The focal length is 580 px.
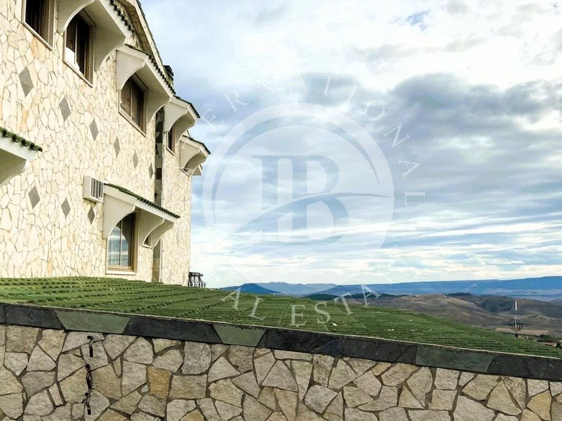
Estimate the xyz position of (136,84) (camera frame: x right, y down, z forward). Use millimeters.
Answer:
(-4201, -3691, 16881)

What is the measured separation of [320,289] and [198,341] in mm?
10224

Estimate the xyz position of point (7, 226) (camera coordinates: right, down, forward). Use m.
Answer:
(-4.31, 0.25, 9.27)

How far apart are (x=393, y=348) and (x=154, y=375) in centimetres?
247

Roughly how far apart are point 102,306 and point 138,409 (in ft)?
4.18

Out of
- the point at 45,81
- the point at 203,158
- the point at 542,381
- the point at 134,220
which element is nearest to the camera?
the point at 542,381

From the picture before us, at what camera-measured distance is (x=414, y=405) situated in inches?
234

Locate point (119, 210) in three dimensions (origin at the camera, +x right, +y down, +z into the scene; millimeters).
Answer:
(-3842, -8, 13923)

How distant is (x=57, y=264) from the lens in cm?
1121

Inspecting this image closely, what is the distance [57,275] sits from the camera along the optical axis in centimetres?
1115

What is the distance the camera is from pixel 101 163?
13732mm

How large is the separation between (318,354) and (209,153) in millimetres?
20738

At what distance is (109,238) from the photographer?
48.4 ft

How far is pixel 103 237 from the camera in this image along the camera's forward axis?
45.6 feet

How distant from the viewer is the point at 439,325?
1158cm

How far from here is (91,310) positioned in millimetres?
5999

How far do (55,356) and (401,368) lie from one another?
139 inches

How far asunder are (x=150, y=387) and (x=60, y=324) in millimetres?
1120

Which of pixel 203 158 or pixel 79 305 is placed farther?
pixel 203 158

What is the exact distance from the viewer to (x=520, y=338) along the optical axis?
986 cm

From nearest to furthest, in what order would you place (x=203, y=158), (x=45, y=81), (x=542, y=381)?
(x=542, y=381), (x=45, y=81), (x=203, y=158)

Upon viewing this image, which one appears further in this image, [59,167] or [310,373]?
[59,167]

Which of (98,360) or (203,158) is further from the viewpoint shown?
(203,158)
